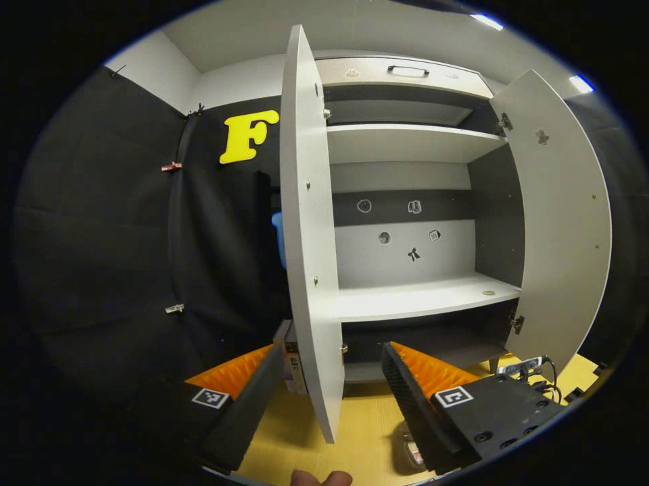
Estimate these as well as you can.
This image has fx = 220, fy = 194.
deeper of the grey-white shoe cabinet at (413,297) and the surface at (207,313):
the surface at (207,313)
